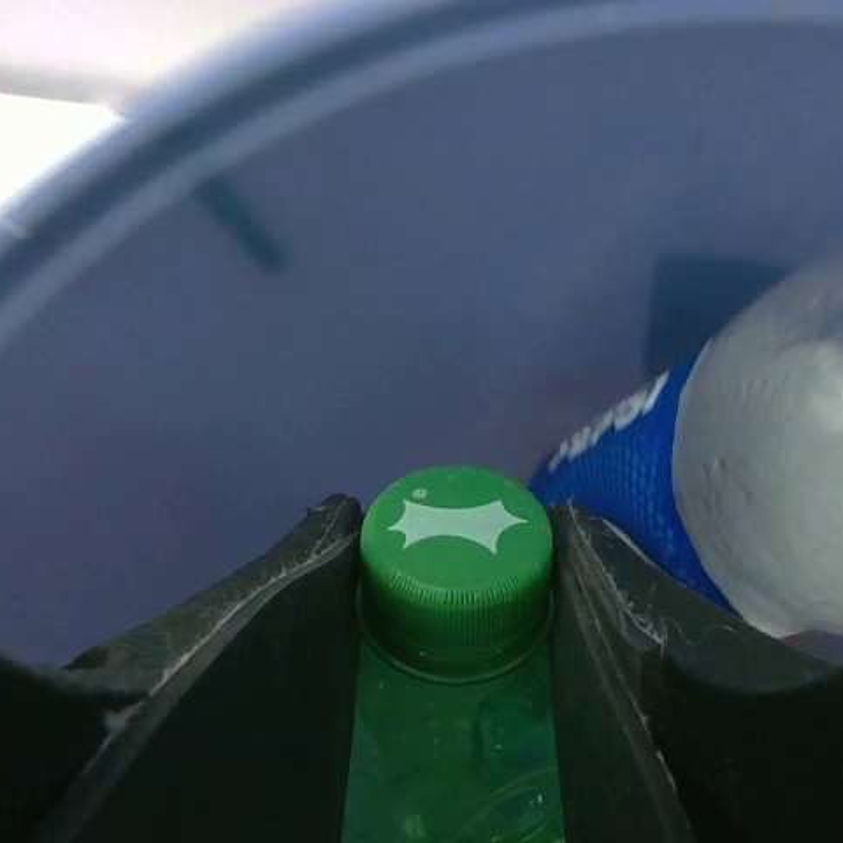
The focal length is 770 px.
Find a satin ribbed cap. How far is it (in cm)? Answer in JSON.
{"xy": [455, 566], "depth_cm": 10.9}
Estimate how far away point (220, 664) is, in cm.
6.9
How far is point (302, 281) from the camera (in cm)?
12.7
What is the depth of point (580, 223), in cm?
13.4
